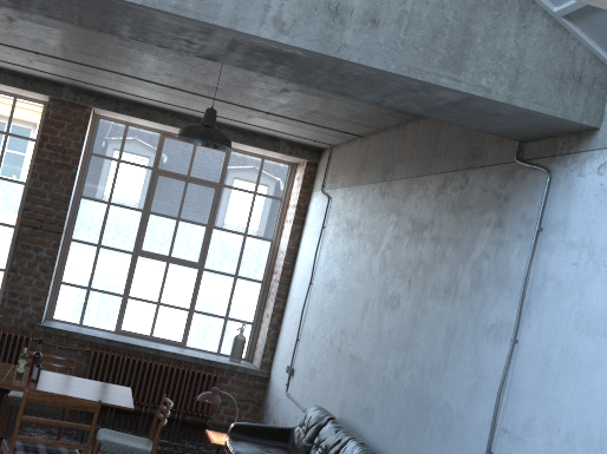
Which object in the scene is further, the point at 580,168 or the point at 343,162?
the point at 343,162

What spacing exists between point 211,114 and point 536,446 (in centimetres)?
445

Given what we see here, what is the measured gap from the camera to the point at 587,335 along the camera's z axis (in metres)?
5.48

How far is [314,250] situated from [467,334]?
5.87 m

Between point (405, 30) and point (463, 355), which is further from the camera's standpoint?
point (463, 355)

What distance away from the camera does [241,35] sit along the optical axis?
563 cm

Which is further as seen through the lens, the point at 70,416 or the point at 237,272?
the point at 237,272

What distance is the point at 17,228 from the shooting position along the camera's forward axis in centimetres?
1409

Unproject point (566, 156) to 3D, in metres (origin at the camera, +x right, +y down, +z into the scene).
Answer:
(1.58, -0.42, 6.27)

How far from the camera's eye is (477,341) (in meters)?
6.97

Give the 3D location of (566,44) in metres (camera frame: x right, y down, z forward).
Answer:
(1.47, -1.02, 5.86)

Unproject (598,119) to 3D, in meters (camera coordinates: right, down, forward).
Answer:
(1.66, -0.61, 5.90)

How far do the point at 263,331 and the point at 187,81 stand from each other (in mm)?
4566

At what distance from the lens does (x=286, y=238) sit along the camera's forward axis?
1426 cm

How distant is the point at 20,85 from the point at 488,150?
7614 millimetres

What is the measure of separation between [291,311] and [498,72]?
8088 millimetres

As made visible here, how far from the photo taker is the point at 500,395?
6.33 m

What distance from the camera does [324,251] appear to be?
12.4 metres

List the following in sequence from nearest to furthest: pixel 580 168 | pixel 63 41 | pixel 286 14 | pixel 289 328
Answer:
pixel 286 14 < pixel 580 168 < pixel 63 41 < pixel 289 328

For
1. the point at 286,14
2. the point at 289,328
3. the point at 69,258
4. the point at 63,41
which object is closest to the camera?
the point at 286,14

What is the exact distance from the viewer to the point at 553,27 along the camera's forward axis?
19.2 ft

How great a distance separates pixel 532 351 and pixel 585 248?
2.43 ft

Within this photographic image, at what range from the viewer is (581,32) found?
229 inches
